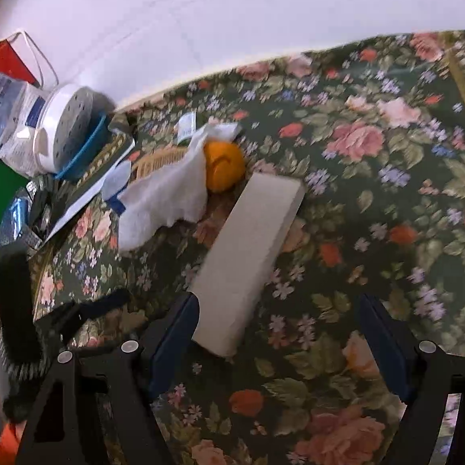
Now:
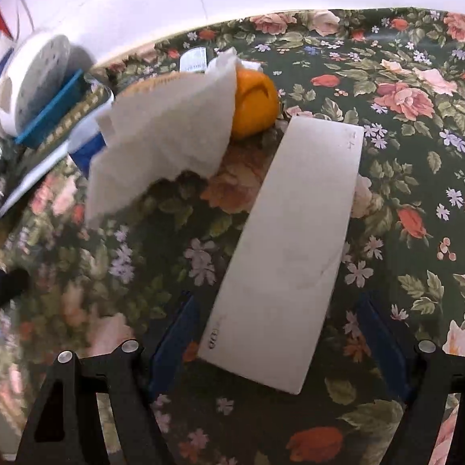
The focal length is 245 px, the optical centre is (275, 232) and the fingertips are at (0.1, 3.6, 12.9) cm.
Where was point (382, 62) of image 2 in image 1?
[347, 100]
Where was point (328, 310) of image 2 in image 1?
[256, 313]
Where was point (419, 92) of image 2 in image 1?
[373, 130]
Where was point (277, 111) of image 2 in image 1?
[246, 166]
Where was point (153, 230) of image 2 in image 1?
[162, 257]
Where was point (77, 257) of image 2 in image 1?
[113, 273]
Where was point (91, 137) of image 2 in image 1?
[118, 186]
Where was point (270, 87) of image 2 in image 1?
[234, 154]
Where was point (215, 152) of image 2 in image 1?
[197, 206]
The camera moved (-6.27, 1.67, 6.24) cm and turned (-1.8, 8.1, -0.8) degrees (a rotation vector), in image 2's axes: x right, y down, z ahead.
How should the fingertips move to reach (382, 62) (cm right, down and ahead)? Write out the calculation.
Match in image 1: (347, 100)
Lens distortion: too large to triangulate
Estimated depth ≈ 19.8 cm
Right of the camera ≈ 11.4 cm
Down from the camera ≈ -18.3 cm
Offset = (right, down, depth) − fingertips = (11.4, -18.3, 19.8) − (0.1, 3.6, 12.9) = (11.3, -21.9, 6.9) cm
Between the fingers? no
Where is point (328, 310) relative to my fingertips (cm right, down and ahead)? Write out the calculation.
Match in image 1: (256, 313)
Lens distortion: small
Corrected for the turn = (256, 313) rotated by (1.8, -8.1, 0.8) degrees = (220, 306)
Shift in x = 220 − 328 = -108 px
Pixels from centre = 220 − 275 = -55 px
Depth = (focal length × move right − pixels from centre × move ahead) / shift = (245 × (-6.27) − (-55) × 6.24) / (-108) = (-1536.15 − (-343.2)) / (-108) = -1192.95 / (-108) = 11.0 cm
Right of the camera ≈ 2.5 cm
Down from the camera ≈ 3.7 cm
Offset = (right, down, depth) − fingertips = (2.5, 3.7, 11.0) − (0.1, 3.6, 12.9) = (2.4, 0.1, -1.9) cm
Between the fingers? maybe
